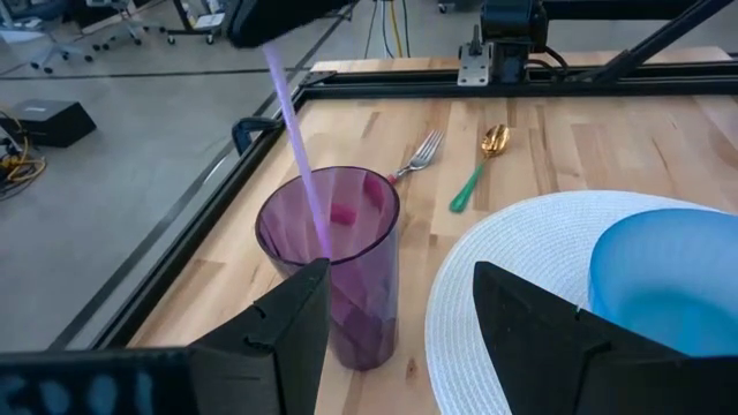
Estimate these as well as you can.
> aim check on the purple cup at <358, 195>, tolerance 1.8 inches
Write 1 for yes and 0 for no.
1
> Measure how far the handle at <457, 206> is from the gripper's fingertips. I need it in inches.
13.6
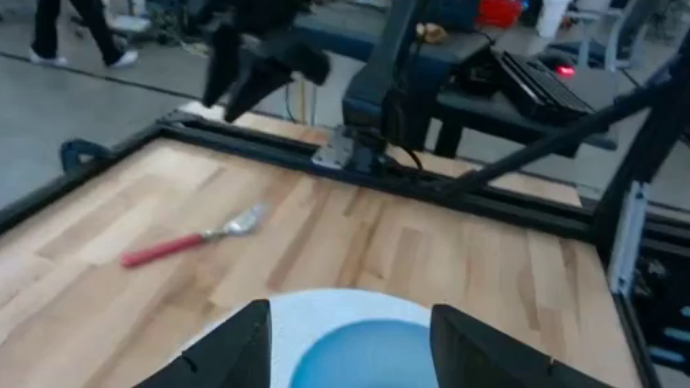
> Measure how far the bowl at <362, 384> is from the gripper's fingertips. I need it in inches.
11.8
